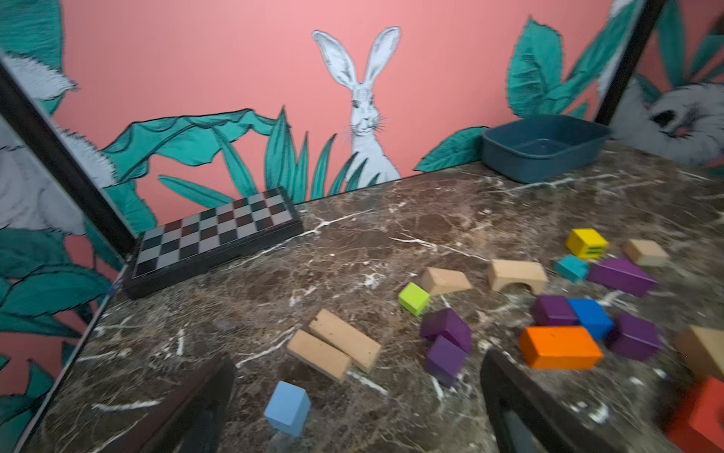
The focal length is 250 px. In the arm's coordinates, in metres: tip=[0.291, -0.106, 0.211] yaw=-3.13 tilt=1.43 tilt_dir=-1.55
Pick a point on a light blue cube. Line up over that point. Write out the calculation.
Light blue cube: pixel (287, 408)
Spot straight below the gripper: below the picture
Error right in the picture ≈ -0.079 m
Error up in the picture ≈ 0.050 m
Picture right, in the arm's axes = (cos(yaw), sin(yaw)) = (cos(-3.13), sin(-3.13)) = (-1.000, -0.012)
Picture up, in the arm's axes = (-sin(yaw), cos(yaw)) = (0.012, -1.000)
Move = error right × picture right + error up × picture up = -0.079 × (-1.000, -0.012) + 0.050 × (0.012, -1.000) = (0.080, -0.049) m
Goal = tip + move = (0.291, -0.106) + (0.080, -0.049) = (0.371, -0.155) m
Length of the move = √(0.080² + (-0.049)²) = 0.094 m
Already lined up (within 0.02 m)? 0.094 ≥ 0.02, so no
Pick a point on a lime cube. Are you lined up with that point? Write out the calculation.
Lime cube: pixel (414, 299)
Spot straight below the gripper: below the picture
Error right in the picture ≈ 0.059 m
Error up in the picture ≈ 0.165 m
Picture right, in the arm's axes = (cos(yaw), sin(yaw)) = (cos(-3.13), sin(-3.13)) = (-1.000, -0.012)
Picture up, in the arm's axes = (-sin(yaw), cos(yaw)) = (0.012, -1.000)
Move = error right × picture right + error up × picture up = 0.059 × (-1.000, -0.012) + 0.165 × (0.012, -1.000) = (-0.057, -0.166) m
Goal = tip + move = (0.291, -0.106) + (-0.057, -0.166) = (0.234, -0.272) m
Length of the move = √((-0.057)² + (-0.166)²) = 0.176 m
Lined up (within 0.02 m)? 0.176 ≥ 0.02, so no
